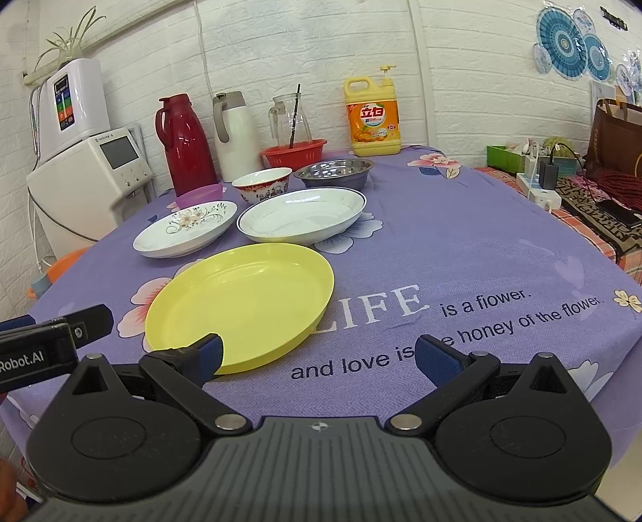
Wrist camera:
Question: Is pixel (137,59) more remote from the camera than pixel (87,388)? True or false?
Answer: True

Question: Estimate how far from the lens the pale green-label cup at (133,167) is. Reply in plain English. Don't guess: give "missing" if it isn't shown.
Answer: missing

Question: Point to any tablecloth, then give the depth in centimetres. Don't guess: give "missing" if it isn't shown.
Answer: (461,249), 29.0 cm

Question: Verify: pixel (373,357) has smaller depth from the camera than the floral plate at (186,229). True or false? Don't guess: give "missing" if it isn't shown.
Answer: True

